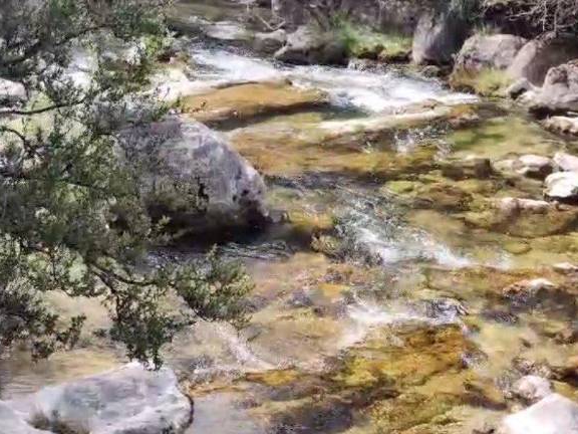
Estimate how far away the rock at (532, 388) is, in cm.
704.7
